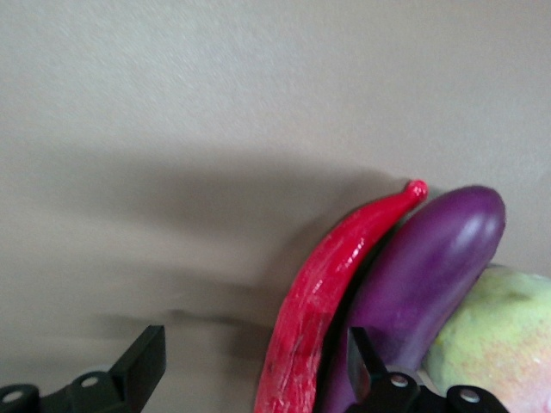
Input: Give the horizontal offset in the image from the fingertips to the red chili pepper. (Unit: centimeters) Reply in plain English.
Output: Maybe 2.5 cm right.
Input: I'm teleoperating. How do I nudge the gripper in its own frame to get to the eggplant seen at 436,255? (Unit: centimeters) Reply in plain English.
Output: About 7.4 cm right, 4.6 cm up and 2.6 cm back.
Input: In the gripper frame, how far must I translate up or down so I'm aligned with the red chili pepper? (Unit: centimeters) Reply in plain English.
Output: Looks like 2.1 cm up.
